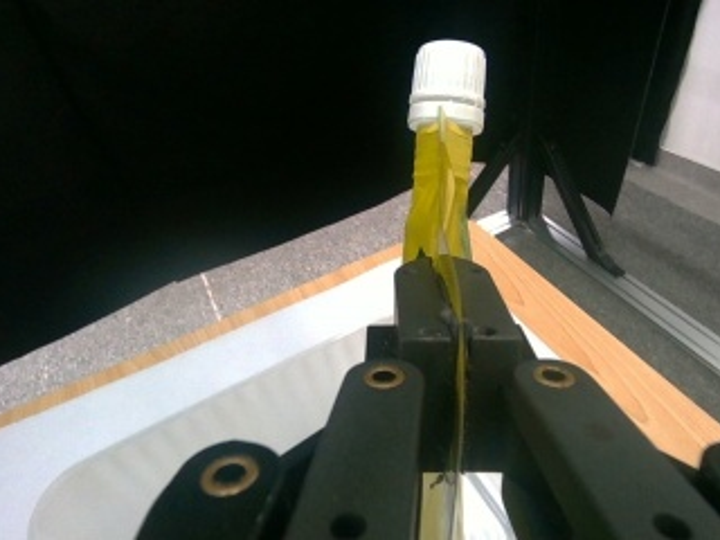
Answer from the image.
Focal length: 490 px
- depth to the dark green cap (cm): Not in the image.
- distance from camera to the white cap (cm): 12
